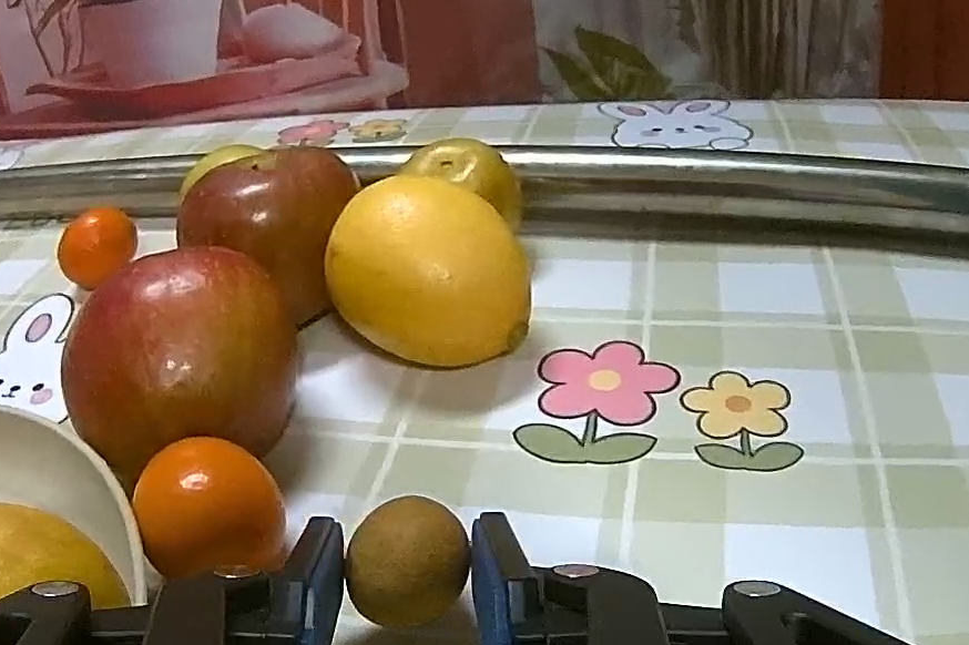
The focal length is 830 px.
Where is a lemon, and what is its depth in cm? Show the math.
Location: (429, 273)
Edge pixels: (325, 270), (528, 270)
Size in pixels = 528 - 325 = 203 px
Actual size ~ 5.9 cm
Distance = focal length * actual size / size in pixels = 830 * 5.9 / 203 = 24.1 cm
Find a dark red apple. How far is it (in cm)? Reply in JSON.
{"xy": [182, 343], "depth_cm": 20.3}
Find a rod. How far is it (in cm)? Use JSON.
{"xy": [589, 187], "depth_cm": 30.4}
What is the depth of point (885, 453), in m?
0.192
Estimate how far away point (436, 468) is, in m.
0.220
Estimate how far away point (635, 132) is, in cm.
39.4
